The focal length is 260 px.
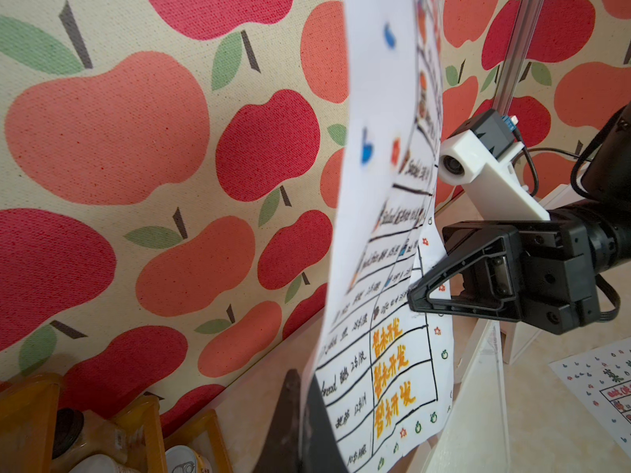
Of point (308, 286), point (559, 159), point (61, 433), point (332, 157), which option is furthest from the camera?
point (559, 159)

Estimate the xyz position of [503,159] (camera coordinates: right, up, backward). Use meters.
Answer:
(0.133, 0.051, -0.196)

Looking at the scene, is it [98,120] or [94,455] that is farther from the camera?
[94,455]

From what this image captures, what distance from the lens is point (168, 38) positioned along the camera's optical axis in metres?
0.258

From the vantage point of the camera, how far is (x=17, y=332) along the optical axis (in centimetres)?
27.5

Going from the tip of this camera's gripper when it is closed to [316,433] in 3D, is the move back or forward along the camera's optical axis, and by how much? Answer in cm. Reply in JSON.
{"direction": "back", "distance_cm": 3.0}

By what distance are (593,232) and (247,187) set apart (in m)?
0.357

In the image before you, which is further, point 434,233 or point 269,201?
point 269,201

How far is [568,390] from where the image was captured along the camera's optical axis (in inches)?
18.87

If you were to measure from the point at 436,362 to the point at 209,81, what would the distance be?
13.71 inches

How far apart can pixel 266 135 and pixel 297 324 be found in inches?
15.92

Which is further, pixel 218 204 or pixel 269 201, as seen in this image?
pixel 269 201

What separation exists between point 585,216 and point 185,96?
0.377 meters

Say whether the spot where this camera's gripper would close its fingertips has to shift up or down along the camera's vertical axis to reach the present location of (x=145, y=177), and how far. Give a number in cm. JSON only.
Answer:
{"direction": "up", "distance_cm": 11.3}

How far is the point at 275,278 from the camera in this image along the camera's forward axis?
1.659 ft

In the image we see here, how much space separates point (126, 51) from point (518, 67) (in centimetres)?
86.8

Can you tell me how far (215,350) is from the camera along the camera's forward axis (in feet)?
1.583

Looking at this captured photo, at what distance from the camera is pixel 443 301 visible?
19.7 cm

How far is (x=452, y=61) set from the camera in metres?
0.583

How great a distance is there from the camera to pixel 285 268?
1.681ft

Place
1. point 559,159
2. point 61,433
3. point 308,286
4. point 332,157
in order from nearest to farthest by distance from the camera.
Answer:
point 61,433 → point 332,157 → point 308,286 → point 559,159

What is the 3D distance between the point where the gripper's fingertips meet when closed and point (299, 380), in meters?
0.012

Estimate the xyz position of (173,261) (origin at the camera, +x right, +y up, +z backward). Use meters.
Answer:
(-0.200, -0.032, -0.360)

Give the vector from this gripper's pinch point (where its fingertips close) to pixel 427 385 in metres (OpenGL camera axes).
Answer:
(0.089, -0.055, -0.109)

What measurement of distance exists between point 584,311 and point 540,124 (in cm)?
77.4

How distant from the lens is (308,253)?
1.764 feet

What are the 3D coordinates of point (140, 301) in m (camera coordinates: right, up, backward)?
(-0.242, -0.084, -0.353)
